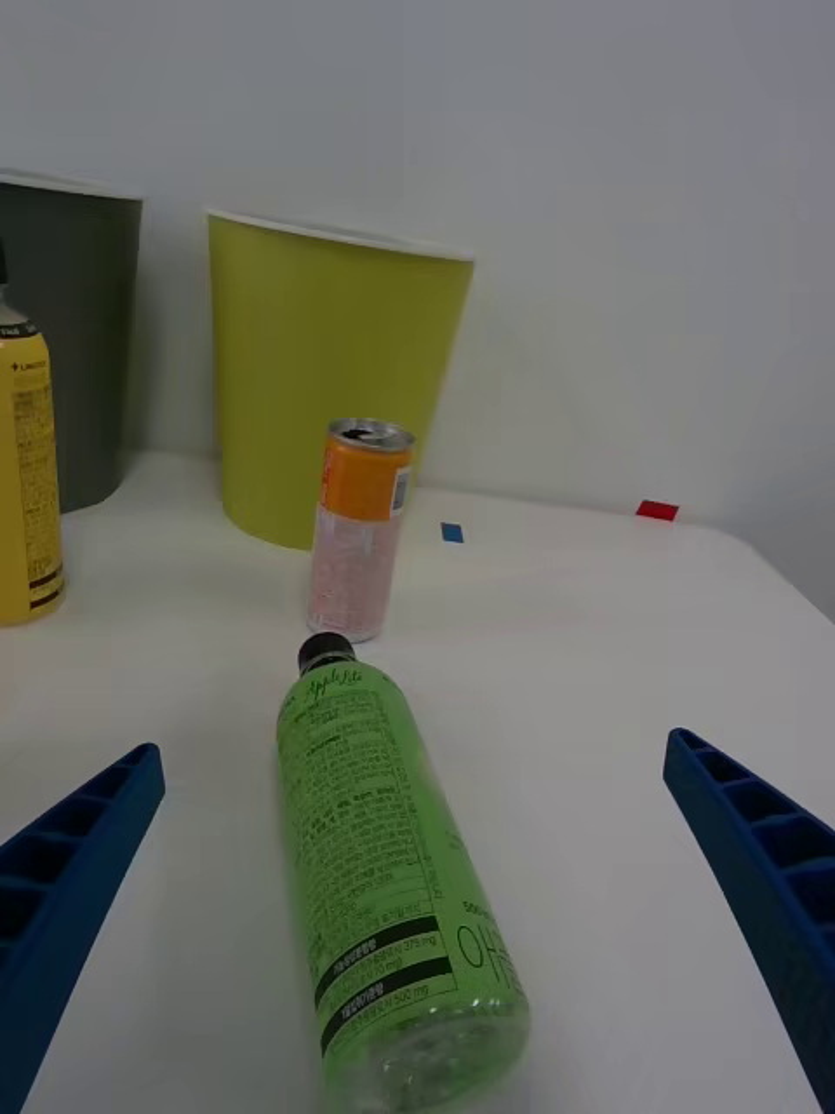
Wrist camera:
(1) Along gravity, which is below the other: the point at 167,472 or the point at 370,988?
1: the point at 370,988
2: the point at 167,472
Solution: 2
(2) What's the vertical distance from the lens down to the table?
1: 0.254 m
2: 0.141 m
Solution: 1
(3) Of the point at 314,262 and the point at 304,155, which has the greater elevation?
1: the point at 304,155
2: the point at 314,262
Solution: 1
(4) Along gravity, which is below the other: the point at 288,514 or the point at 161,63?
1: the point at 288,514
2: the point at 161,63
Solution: 1
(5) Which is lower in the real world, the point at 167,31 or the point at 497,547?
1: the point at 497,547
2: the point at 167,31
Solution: 1
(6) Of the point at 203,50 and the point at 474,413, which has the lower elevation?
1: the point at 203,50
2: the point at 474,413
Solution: 2
